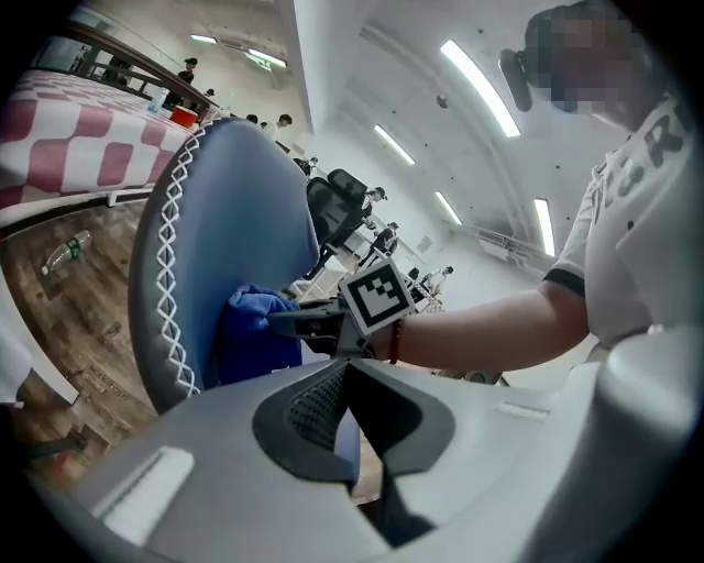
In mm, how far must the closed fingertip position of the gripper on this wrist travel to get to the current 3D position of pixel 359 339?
68

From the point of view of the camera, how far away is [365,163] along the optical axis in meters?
4.147

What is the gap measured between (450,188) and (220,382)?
547.8cm

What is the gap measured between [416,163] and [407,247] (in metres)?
2.712

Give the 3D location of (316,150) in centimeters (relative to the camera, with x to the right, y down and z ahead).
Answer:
(-85.2, -357.3, 385.8)

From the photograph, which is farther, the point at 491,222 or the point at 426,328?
the point at 491,222

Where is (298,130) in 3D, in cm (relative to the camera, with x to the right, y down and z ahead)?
(-132.8, -409.5, 353.9)

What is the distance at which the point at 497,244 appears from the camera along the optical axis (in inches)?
130.16

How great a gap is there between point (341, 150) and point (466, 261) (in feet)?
16.455

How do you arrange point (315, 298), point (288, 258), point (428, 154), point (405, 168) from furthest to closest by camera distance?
point (405, 168), point (428, 154), point (315, 298), point (288, 258)

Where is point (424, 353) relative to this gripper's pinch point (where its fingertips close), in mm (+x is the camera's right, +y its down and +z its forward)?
(89, 41, 79)

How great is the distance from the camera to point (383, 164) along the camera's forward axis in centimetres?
419.4

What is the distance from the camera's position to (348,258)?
4.606 meters

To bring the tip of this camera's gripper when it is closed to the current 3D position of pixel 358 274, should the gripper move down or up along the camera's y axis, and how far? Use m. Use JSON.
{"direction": "up", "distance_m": 0.059}

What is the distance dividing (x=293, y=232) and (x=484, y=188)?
181.38 inches

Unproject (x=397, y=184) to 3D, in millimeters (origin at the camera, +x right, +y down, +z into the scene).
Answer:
(1523, -2885, 4502)

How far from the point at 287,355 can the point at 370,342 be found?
0.375 ft

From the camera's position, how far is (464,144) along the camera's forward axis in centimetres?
228.4

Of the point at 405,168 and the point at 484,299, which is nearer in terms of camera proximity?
the point at 484,299

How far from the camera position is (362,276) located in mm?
175

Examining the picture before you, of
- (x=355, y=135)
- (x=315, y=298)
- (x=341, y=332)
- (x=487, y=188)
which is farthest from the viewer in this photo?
(x=355, y=135)

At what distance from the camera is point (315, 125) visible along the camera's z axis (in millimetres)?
3256

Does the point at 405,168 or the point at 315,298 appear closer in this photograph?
the point at 315,298

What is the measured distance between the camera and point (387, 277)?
0.575 feet

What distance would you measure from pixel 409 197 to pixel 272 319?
18.447ft

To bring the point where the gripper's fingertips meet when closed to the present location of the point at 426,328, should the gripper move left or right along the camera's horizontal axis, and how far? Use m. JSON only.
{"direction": "right", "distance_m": 0.090}

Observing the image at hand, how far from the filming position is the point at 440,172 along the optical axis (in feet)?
11.699
